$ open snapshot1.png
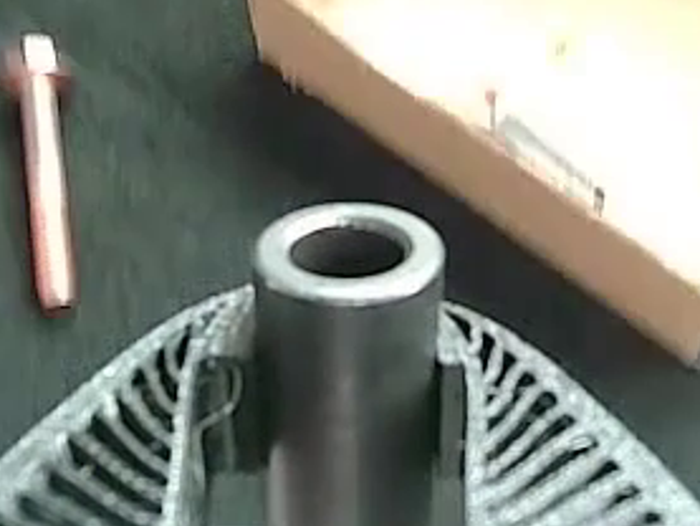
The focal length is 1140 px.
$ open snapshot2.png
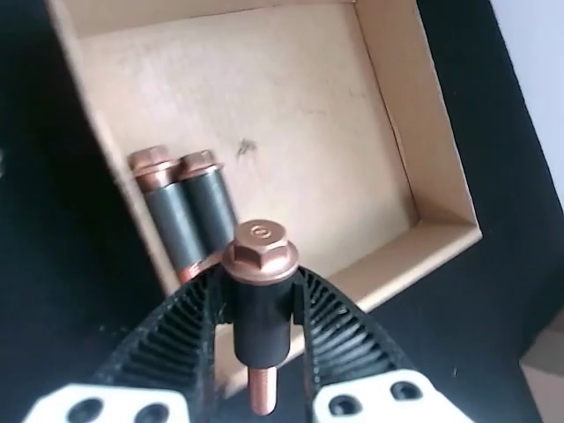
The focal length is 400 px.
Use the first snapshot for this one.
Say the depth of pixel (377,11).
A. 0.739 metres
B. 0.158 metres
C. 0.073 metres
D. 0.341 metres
D
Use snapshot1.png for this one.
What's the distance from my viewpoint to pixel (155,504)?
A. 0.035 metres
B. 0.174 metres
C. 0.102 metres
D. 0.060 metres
C
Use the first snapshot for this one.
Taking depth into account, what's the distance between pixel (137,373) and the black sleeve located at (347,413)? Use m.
0.022 metres
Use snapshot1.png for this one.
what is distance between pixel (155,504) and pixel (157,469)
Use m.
0.003 metres
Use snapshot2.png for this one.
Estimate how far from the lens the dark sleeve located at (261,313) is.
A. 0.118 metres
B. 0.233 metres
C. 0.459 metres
A
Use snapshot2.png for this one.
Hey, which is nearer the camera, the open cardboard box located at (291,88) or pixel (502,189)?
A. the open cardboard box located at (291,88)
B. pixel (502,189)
A
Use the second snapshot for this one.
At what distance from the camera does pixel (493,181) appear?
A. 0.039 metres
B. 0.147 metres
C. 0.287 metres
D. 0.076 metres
C
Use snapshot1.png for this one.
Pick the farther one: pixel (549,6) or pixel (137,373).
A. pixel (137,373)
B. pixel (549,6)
B
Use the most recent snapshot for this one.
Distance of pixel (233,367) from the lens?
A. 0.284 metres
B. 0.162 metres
B
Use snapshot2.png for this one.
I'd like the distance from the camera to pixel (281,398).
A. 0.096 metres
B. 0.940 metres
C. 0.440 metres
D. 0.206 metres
D
